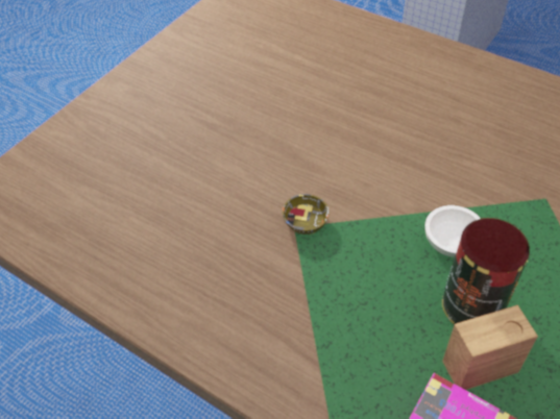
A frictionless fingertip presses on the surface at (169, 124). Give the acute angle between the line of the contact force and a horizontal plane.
90 degrees

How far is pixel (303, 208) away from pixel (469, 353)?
284 millimeters

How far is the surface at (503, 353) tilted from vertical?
0 degrees

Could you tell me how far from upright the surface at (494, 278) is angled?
0 degrees

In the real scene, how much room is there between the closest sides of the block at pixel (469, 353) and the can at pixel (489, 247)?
14 millimeters

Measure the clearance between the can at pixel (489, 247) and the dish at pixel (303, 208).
158 millimeters

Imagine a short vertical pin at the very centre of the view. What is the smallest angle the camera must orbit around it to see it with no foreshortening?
50 degrees

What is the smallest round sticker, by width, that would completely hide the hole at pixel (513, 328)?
18 millimeters

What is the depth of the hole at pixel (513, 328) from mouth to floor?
4 millimeters

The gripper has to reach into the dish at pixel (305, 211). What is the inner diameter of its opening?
53 millimeters

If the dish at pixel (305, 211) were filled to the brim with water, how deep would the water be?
13 millimeters

